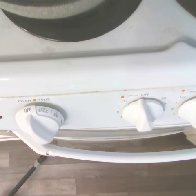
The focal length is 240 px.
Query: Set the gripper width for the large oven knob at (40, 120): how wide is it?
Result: 5.3 centimetres
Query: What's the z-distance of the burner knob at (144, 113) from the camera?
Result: 28.6 centimetres
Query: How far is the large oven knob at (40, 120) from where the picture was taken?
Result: 29.7 centimetres
